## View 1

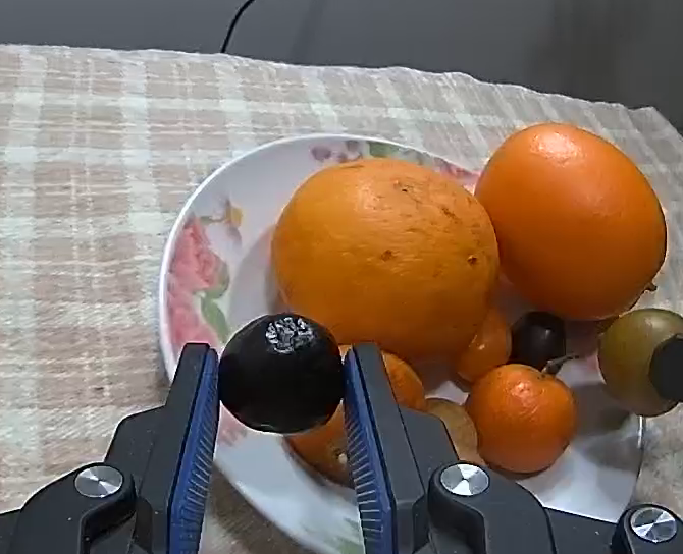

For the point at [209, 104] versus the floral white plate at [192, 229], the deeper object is the point at [209, 104].
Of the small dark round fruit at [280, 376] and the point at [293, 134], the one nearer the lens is the small dark round fruit at [280, 376].
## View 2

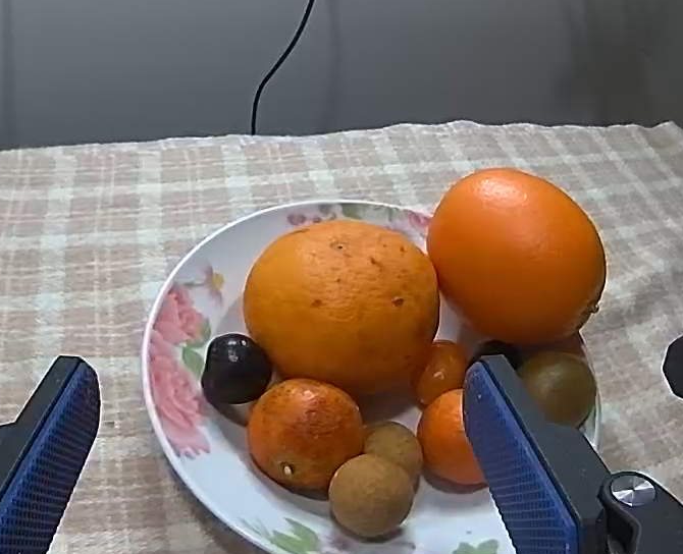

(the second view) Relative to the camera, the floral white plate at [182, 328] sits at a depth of 23.8 cm.
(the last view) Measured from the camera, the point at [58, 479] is 9.4 cm away.
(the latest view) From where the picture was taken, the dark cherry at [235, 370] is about 21.8 cm away.
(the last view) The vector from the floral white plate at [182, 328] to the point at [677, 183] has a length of 39.6 cm.
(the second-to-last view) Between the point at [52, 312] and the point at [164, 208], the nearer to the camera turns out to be the point at [52, 312].
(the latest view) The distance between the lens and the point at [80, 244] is 29.2 cm.
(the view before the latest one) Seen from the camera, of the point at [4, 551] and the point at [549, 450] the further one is the point at [549, 450].
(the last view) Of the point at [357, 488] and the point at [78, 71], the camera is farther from the point at [78, 71].
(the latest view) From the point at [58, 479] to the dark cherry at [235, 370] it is 12.4 cm.
